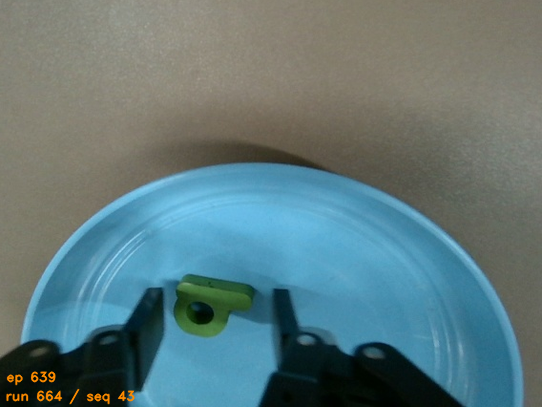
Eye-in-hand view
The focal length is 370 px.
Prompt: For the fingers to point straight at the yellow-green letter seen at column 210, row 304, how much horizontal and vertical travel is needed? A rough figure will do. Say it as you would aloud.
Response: Two millimetres left, eleven millimetres up.

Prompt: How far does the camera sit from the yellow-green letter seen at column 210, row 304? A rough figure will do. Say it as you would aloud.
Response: One hundred fifty-six millimetres.

